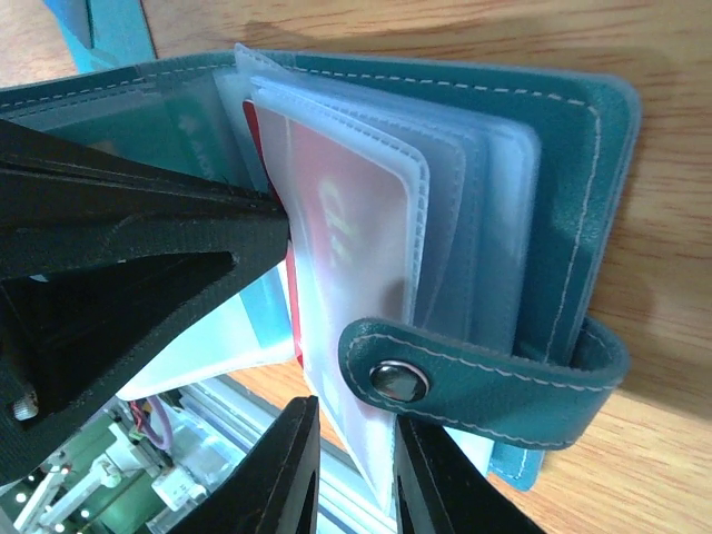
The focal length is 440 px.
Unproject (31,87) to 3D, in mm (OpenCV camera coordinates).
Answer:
(-65, -36, 88)

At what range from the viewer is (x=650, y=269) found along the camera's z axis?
0.07m

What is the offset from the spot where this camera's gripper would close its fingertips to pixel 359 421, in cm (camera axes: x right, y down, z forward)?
(0.1, 0.4, 0.8)

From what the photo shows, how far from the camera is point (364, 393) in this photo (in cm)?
7.6

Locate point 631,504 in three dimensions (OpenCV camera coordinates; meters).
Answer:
(0.063, 0.055, 0.098)

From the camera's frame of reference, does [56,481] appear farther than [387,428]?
Yes

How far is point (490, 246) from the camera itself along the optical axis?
67mm

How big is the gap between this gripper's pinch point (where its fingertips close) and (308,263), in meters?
0.04

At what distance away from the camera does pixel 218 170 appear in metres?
0.11

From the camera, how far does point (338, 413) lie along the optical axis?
11.6 centimetres

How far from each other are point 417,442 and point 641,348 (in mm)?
41

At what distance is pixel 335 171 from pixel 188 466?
794mm

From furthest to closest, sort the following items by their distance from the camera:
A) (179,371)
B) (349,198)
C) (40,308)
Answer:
(179,371) → (40,308) → (349,198)

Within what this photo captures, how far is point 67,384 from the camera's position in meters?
0.09

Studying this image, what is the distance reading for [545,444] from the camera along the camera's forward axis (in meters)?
0.07

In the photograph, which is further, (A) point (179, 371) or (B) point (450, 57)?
(A) point (179, 371)

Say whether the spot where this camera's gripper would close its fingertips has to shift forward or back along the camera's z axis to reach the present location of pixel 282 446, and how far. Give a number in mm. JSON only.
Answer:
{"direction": "back", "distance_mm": 26}

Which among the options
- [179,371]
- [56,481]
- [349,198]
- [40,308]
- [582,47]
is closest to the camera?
[582,47]

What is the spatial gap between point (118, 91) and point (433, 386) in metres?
0.09

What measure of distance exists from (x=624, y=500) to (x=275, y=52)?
0.12 metres

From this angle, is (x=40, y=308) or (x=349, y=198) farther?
(x=40, y=308)

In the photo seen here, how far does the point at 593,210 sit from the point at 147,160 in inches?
3.72

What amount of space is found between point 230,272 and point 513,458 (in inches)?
3.27

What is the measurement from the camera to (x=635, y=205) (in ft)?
0.20

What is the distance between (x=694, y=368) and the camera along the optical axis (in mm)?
70

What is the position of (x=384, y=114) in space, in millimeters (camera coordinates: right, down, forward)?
(5, -23, 66)

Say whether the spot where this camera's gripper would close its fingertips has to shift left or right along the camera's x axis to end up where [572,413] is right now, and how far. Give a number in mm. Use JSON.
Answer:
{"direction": "right", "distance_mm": 34}
